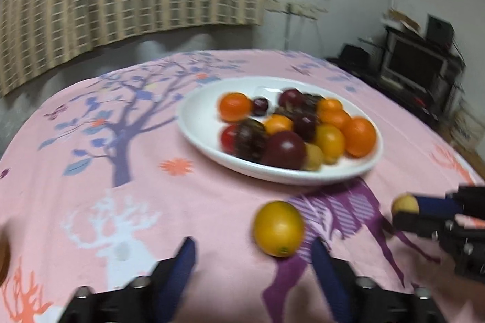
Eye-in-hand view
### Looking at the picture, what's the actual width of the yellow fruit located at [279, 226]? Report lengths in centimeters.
Around 3.4 cm.

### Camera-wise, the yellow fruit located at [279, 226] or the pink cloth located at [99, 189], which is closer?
The yellow fruit.

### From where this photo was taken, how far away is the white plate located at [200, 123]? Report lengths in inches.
Around 9.7 in.

